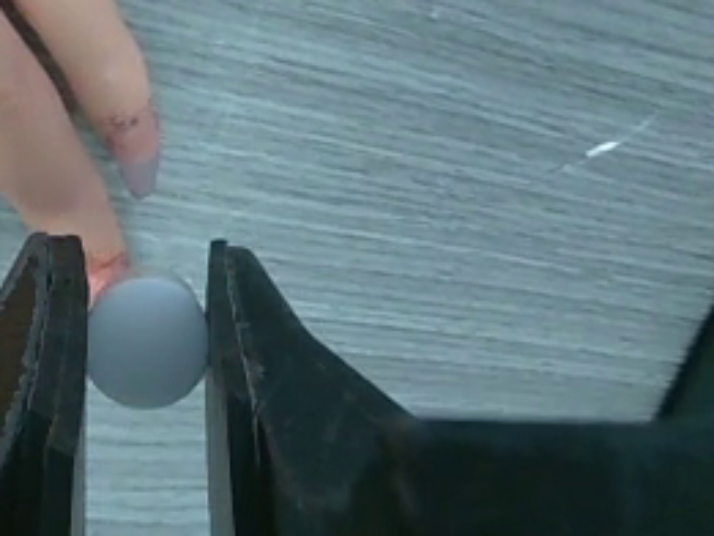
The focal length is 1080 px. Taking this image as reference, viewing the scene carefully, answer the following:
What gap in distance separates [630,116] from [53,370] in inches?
6.03

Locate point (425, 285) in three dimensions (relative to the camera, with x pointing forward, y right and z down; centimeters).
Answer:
(21.6, 1.3, 0.3)

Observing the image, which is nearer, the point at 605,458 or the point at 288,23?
the point at 605,458

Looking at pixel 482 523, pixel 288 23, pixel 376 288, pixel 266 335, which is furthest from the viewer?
pixel 376 288

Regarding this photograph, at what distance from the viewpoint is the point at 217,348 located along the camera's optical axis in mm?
105

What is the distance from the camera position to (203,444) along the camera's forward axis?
21.0 centimetres

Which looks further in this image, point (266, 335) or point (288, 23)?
point (288, 23)

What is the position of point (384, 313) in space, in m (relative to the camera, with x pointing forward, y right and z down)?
(0.215, 0.005, 0.008)

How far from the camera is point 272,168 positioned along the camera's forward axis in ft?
0.617

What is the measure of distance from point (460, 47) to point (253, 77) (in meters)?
0.040

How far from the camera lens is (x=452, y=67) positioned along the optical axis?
0.640ft

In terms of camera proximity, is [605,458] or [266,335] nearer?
[605,458]

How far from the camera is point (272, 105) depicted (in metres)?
0.182

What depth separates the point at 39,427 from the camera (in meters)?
0.082

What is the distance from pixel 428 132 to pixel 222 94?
1.64 inches

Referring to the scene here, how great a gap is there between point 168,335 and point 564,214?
11.6cm

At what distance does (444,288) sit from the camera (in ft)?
0.717

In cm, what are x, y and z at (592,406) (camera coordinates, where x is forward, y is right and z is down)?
(25.4, 5.1, 3.0)

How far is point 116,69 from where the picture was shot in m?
0.145

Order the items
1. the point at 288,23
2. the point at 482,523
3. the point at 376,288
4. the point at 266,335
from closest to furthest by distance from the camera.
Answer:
the point at 482,523, the point at 266,335, the point at 288,23, the point at 376,288

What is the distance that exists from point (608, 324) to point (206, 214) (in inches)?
3.90

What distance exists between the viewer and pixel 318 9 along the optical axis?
17.8cm
